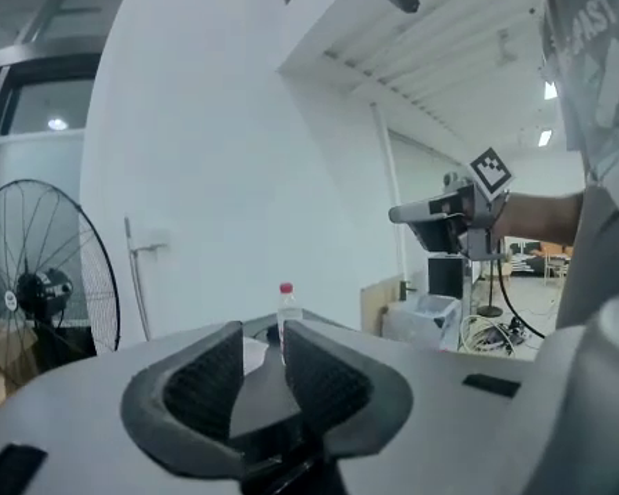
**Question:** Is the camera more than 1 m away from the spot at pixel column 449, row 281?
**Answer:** Yes

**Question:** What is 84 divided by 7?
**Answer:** 84 divided by 7 is 12.

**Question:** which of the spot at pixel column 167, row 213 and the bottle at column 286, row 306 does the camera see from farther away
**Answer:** The spot at pixel column 167, row 213

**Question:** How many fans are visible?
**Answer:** Just one

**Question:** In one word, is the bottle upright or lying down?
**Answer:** Upright

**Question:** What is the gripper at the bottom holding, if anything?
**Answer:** It doesn't appear to be holding anything, as its jaws are apart.

